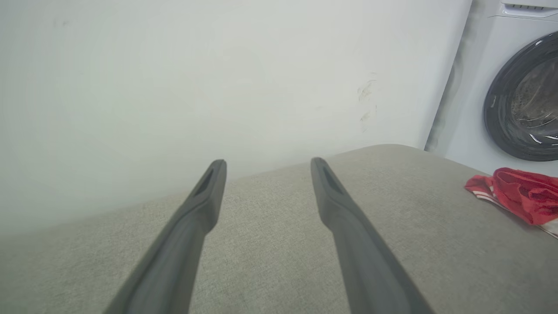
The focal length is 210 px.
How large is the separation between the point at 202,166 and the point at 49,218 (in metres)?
0.31

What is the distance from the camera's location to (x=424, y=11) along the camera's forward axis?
70.0cm

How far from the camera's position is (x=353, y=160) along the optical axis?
0.45 metres

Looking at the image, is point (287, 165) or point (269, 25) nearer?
point (269, 25)

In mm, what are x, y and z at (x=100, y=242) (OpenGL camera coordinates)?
(-205, -108, -235)

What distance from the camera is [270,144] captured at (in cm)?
58.5

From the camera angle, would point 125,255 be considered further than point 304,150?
No

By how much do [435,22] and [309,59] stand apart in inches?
22.45

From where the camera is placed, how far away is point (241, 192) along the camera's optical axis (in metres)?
0.34

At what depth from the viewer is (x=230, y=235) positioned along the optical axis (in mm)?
247

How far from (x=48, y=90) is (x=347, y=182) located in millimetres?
524

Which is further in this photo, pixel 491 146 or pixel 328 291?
pixel 491 146

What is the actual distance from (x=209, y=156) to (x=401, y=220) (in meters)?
0.41

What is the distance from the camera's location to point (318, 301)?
0.18 m

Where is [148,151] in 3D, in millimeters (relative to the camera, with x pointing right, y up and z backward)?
(-270, -4, -441)

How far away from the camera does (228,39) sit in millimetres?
444

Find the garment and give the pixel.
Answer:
[518, 198]

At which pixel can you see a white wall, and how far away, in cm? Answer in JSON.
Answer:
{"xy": [218, 78], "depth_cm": 46.1}

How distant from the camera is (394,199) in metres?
0.32
